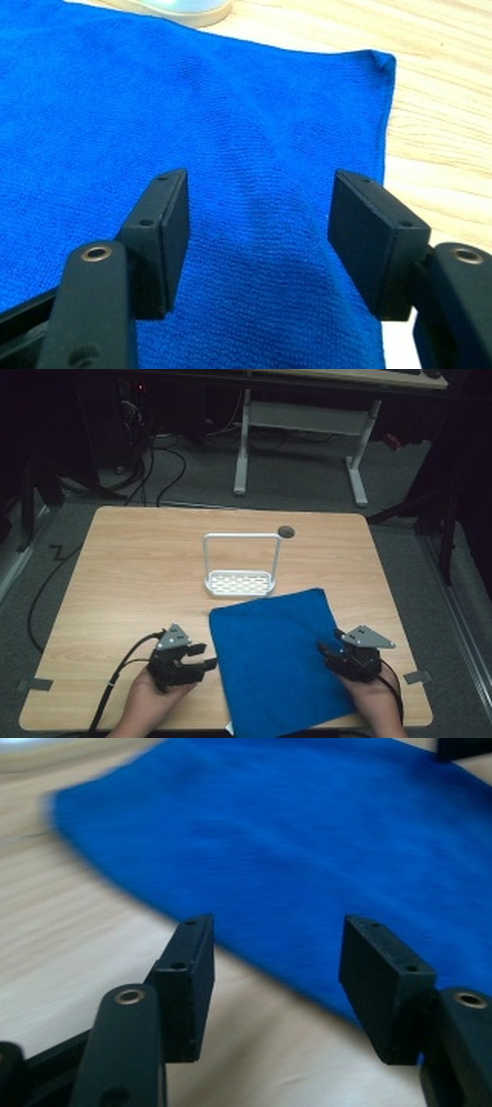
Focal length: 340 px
- distance the cloth at (100, 122) to the spot at pixel (292, 211): 11 cm.
- distance the spot at pixel (409, 97) to the spot at pixel (391, 298): 17 cm.
- distance the spot at pixel (482, 123) to the spot at pixel (408, 179): 7 cm.
- distance the spot at pixel (484, 263) to the spot at pixel (3, 234): 16 cm.
- range to the spot at pixel (3, 234): 13 cm.
- lens-to-cloth at (100, 122) distance: 17 cm.
